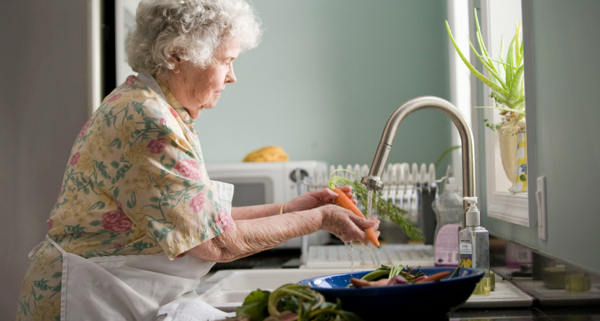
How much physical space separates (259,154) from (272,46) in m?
0.73

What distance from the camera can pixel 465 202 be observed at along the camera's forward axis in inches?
42.1

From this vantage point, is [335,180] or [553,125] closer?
[553,125]

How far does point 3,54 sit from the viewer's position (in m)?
2.14

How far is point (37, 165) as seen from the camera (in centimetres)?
212

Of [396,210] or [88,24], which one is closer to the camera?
[396,210]

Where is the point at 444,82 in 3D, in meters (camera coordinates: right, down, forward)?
(0.70, -0.38, 2.58)

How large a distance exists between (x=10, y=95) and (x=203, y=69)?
1.41m

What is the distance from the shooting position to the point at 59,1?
2141 mm

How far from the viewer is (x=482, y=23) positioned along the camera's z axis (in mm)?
1593

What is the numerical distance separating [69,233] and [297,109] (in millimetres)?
1806

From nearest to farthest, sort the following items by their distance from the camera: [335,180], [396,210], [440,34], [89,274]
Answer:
1. [89,274]
2. [335,180]
3. [396,210]
4. [440,34]

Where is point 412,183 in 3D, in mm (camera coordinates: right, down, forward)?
(392, 79, 1835)

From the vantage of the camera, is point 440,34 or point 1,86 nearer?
point 1,86

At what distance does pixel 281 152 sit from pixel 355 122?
52cm

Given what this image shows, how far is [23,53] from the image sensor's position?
2.14 m

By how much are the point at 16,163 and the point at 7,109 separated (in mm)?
218

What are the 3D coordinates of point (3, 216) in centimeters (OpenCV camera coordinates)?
(-117, 22, 209)

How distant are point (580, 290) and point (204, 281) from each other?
0.91 metres

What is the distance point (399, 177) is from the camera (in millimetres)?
1829

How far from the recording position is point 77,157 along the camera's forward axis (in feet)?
3.32

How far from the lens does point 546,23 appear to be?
101cm

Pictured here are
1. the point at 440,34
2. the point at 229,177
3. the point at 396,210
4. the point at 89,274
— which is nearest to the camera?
the point at 89,274
